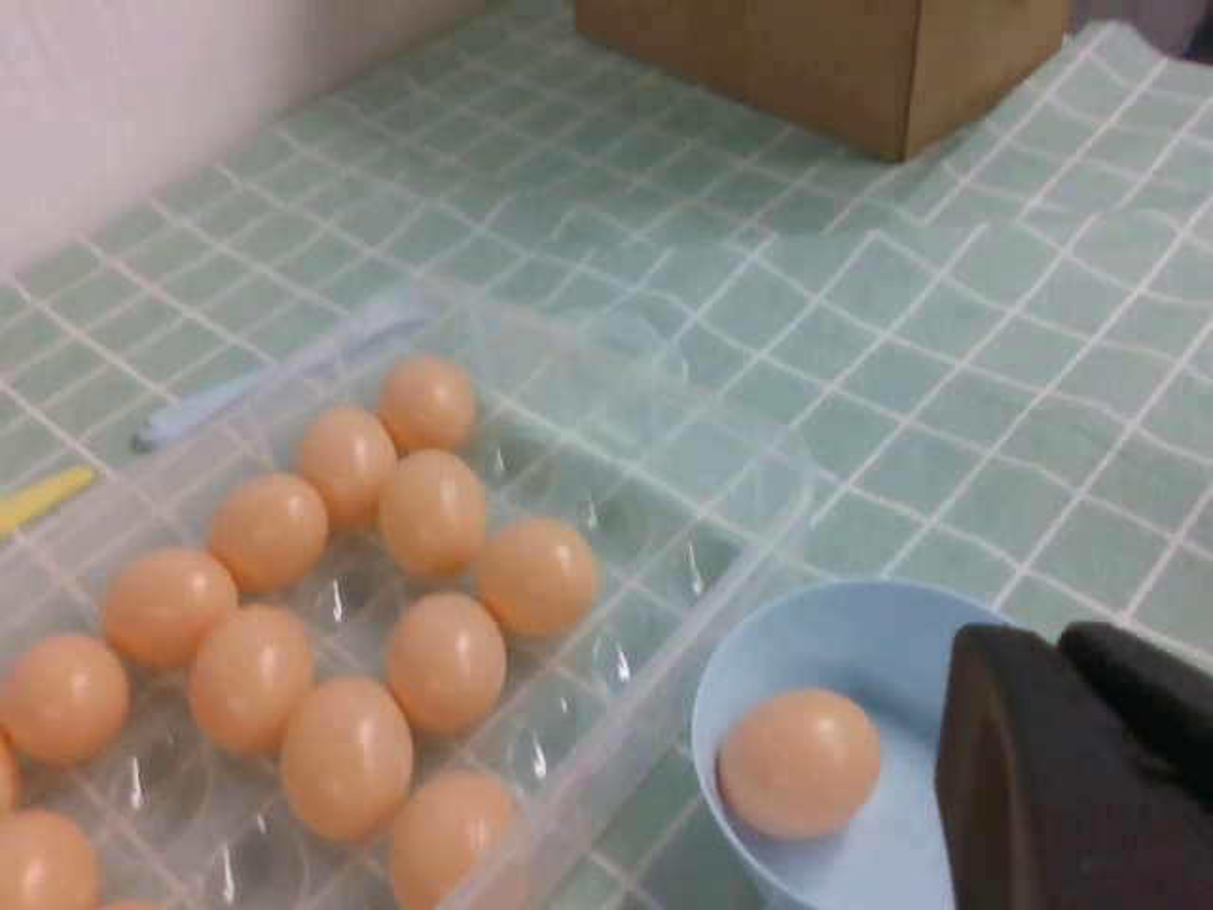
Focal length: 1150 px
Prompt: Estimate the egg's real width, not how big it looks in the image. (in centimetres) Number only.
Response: 4.5

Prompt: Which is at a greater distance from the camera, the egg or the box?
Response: box

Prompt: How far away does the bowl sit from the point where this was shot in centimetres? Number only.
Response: 40.1

